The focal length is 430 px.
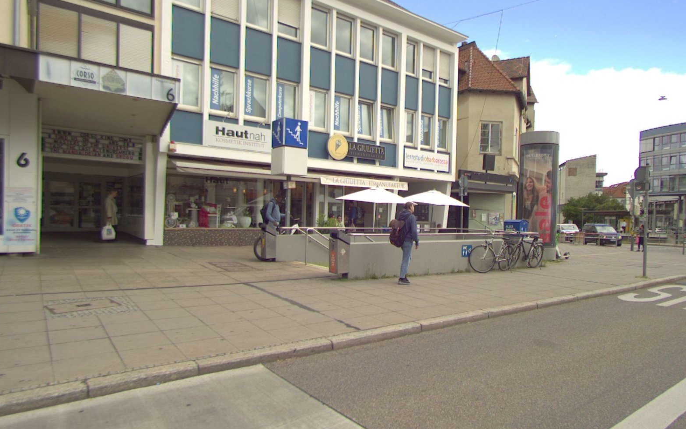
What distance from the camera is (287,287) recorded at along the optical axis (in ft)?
24.9

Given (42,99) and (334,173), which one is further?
(334,173)

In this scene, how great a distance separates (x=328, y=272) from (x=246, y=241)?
7.15 m

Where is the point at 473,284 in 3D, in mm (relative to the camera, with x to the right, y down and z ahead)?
(2664, 1374, 8781)

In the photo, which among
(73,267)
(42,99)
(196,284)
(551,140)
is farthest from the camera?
(551,140)

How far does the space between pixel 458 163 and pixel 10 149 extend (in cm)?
2125

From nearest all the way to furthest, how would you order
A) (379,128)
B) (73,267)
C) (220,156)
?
(73,267)
(220,156)
(379,128)

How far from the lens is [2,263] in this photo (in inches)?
325

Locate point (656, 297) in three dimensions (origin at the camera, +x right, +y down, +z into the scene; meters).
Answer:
(6.40, 1.62, 8.63)

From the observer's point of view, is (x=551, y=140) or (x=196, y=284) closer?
(x=196, y=284)

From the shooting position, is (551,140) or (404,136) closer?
(551,140)

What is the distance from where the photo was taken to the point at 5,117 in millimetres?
9141

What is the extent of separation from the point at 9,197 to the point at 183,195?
990cm

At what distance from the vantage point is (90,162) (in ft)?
50.7

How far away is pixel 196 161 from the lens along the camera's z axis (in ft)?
45.3

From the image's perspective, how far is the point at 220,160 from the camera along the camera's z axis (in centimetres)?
1520

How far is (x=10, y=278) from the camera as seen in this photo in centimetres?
702

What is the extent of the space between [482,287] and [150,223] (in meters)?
10.5

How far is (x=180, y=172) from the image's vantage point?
15.5m

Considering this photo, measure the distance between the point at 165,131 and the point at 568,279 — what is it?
12.1 m

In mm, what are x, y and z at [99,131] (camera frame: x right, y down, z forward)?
(-7331, -2413, 13406)

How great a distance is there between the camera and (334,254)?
8847 mm

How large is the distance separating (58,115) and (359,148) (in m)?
10.3
